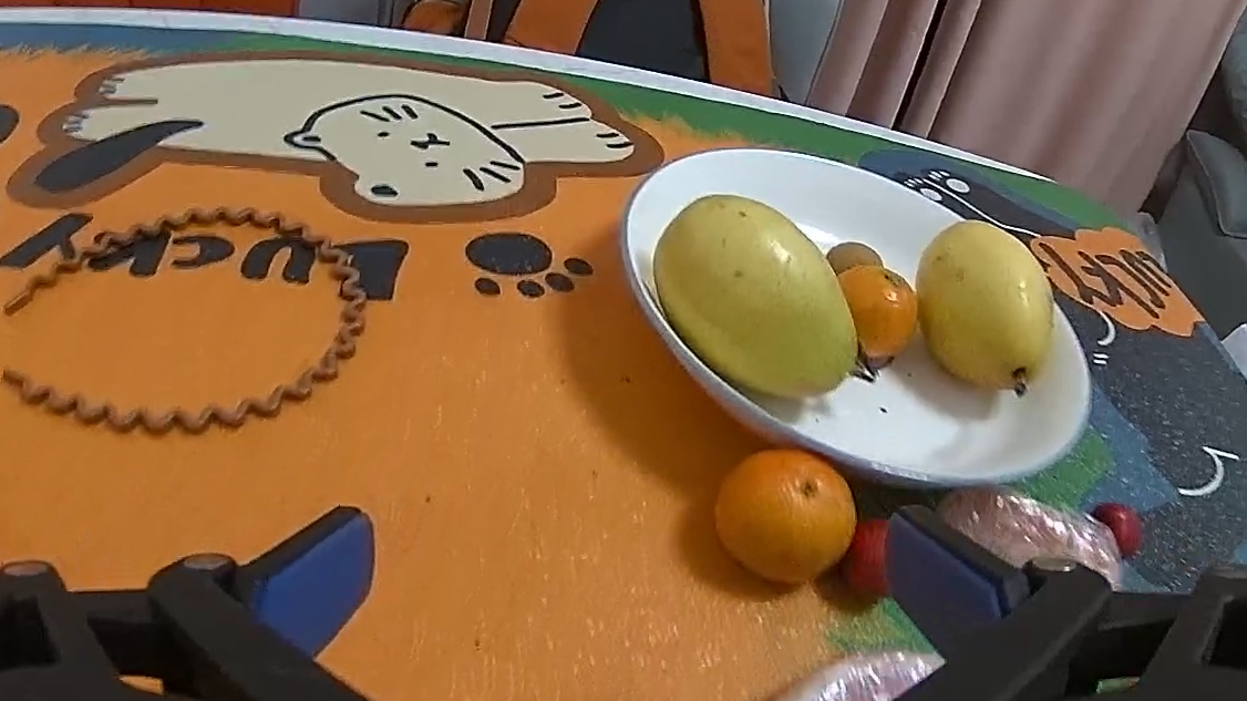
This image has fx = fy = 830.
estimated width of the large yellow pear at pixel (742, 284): 55 millimetres
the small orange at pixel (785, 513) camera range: 234 millimetres
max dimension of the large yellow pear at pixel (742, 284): 81 millimetres
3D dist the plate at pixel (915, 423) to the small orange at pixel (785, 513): 108 millimetres
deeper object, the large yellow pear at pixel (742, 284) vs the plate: The plate
